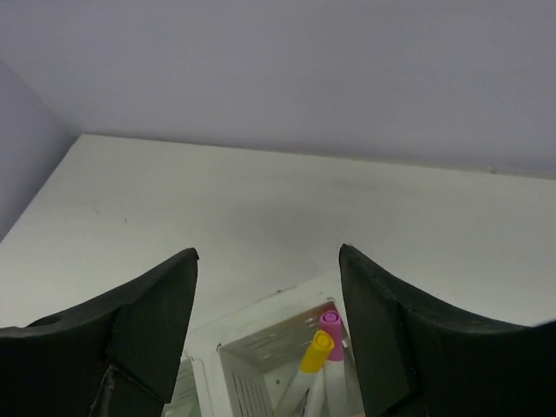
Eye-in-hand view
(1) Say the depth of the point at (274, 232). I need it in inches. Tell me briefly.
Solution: Roughly 15.4 inches from the viewpoint.
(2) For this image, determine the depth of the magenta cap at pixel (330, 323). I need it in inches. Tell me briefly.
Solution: 7.7 inches from the camera.
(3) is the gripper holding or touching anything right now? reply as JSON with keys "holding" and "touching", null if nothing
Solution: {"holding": null, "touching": null}
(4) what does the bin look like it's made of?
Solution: It looks like plastic.
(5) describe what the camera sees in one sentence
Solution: Two dark gripper fingers are over a white surface with a light-coloured bin holding markers with yellow and magenta caps, and a plain pale wall behind.
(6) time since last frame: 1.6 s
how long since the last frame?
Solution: 1.6 s
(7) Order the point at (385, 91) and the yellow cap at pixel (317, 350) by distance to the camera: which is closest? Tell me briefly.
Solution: That's the yellow cap at pixel (317, 350).
